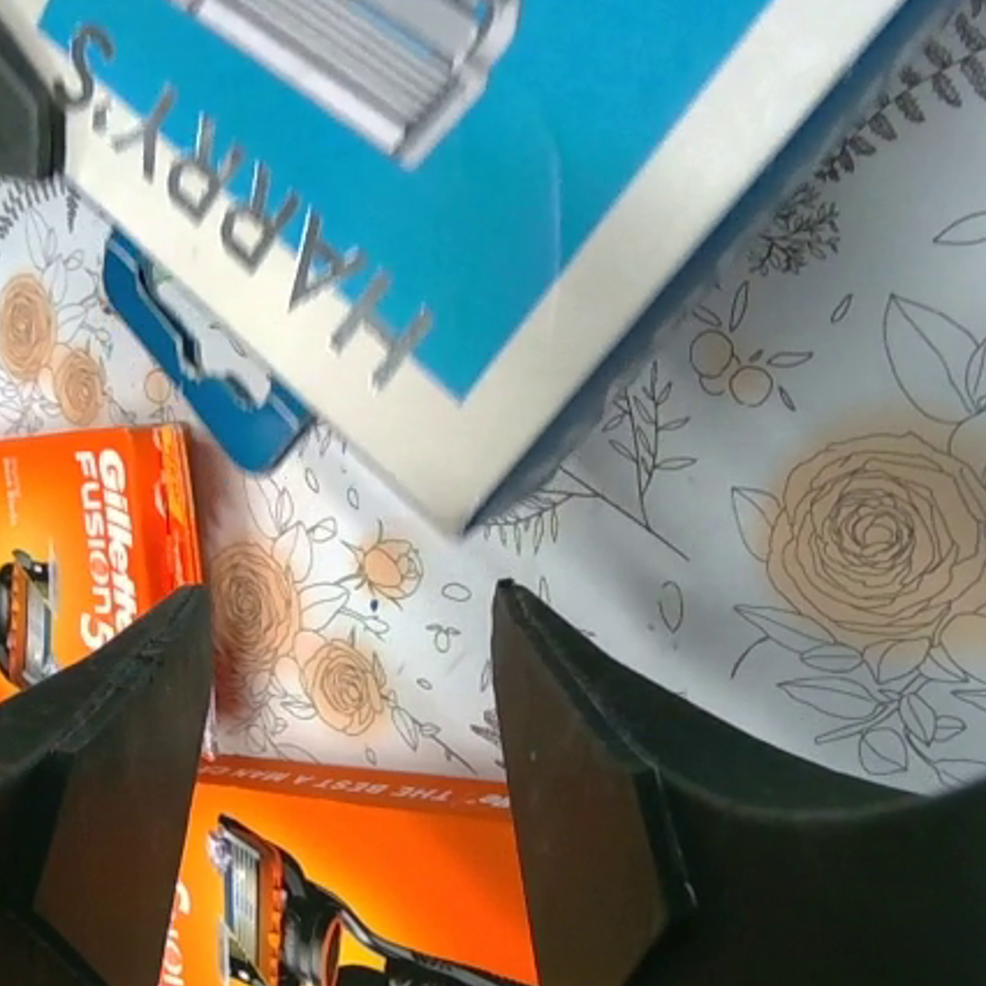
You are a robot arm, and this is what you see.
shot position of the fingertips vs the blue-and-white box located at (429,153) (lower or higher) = lower
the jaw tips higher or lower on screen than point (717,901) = higher
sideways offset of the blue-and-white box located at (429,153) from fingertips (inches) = right: 0.4
